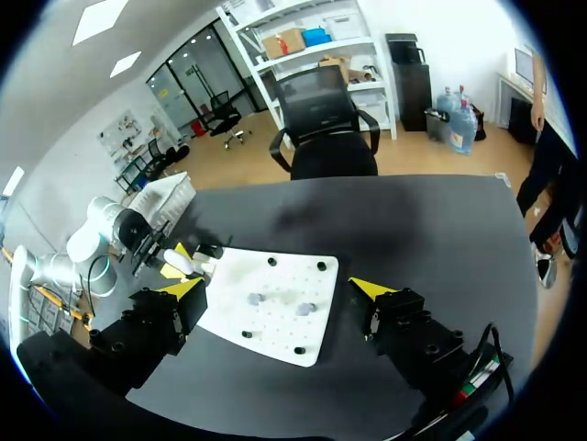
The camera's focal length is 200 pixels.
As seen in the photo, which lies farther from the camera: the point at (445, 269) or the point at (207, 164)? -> The point at (207, 164)
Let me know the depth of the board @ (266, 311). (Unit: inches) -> 10.0 inches
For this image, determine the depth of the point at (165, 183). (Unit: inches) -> 25.0 inches
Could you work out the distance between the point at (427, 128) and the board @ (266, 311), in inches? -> 78.5 inches
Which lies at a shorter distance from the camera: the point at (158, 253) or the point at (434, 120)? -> The point at (158, 253)
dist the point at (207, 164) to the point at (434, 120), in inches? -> 116.8 inches
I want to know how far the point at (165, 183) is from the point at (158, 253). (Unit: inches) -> 16.4 inches
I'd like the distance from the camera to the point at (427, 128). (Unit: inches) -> 51.9 inches
